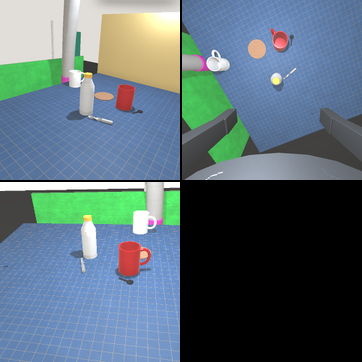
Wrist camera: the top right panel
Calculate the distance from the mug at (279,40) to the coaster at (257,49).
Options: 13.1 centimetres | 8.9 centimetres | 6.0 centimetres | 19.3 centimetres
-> 13.1 centimetres
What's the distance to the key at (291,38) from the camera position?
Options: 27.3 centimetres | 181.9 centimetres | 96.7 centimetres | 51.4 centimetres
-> 51.4 centimetres
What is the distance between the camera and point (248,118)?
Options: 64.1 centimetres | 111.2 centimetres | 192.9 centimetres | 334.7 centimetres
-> 64.1 centimetres
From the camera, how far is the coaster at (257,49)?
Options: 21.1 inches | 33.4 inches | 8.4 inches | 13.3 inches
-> 21.1 inches
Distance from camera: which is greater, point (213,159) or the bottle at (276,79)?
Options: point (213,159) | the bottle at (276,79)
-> point (213,159)
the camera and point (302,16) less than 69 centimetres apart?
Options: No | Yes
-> Yes
